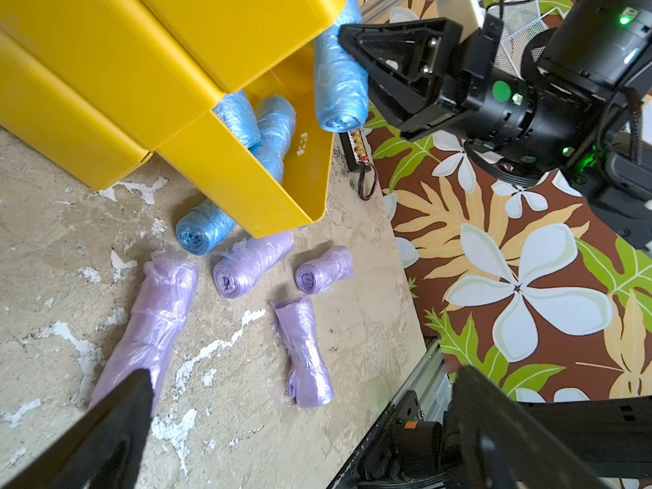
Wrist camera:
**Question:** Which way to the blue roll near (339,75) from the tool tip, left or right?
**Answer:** right

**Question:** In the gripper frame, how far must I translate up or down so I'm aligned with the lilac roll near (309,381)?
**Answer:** 226 mm down

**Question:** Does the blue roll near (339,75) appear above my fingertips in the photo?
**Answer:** yes

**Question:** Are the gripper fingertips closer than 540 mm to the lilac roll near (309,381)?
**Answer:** yes

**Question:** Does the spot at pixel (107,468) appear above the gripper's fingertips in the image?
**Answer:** no

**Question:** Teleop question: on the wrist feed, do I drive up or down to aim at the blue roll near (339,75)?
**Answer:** up

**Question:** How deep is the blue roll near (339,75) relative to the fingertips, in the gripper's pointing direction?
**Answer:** 197 mm

